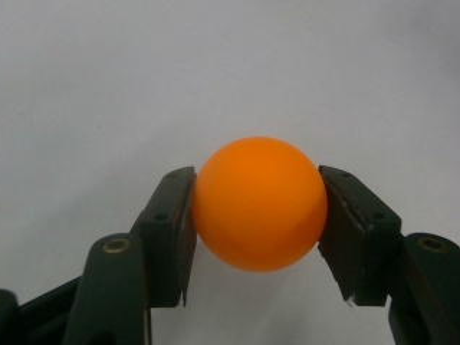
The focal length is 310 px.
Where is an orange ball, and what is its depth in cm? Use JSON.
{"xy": [260, 196], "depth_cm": 6.8}
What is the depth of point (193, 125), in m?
0.17
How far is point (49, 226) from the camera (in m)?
0.13
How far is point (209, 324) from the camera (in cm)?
12.7
